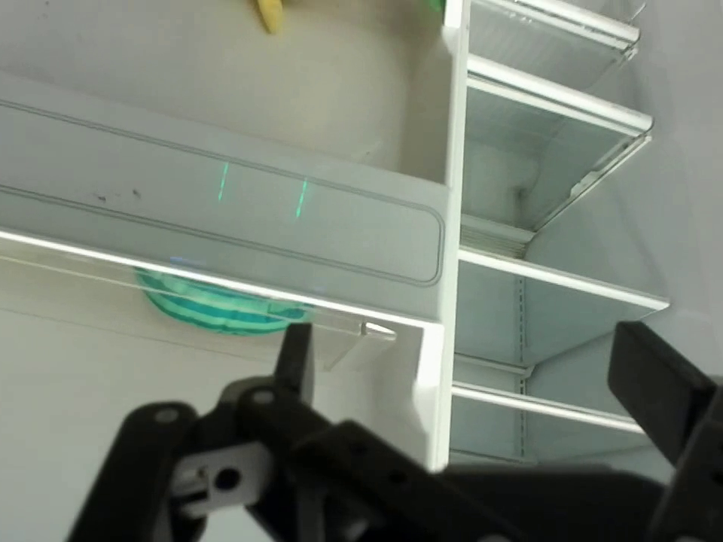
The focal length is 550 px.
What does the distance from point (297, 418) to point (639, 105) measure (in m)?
1.137

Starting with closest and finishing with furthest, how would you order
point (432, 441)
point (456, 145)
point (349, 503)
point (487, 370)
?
point (349, 503) → point (432, 441) → point (456, 145) → point (487, 370)

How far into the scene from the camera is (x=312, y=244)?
11.44 inches

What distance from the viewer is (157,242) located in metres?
0.270

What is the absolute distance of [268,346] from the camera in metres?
0.417

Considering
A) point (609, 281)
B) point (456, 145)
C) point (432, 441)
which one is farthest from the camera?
point (609, 281)

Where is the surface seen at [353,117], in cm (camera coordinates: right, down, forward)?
(-0.8, -14.9, 53.6)

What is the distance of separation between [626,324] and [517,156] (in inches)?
51.87

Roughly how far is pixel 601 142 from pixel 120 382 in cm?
101.8

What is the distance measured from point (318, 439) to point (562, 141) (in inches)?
49.99

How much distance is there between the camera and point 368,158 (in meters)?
0.521

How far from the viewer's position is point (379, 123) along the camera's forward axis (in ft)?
1.774

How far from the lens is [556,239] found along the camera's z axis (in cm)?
122.0

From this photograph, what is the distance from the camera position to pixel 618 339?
156 mm

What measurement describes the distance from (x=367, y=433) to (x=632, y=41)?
3.986 ft

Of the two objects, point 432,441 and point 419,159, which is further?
point 419,159

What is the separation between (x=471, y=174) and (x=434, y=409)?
3.599 ft

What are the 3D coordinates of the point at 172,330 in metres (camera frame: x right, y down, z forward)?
(-0.140, 0.044, 0.406)

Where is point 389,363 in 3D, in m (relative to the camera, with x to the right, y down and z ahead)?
(0.020, 0.067, 0.399)

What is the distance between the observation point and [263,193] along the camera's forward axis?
0.294 metres

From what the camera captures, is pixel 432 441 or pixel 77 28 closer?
pixel 432 441

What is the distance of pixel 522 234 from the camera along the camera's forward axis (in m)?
1.329
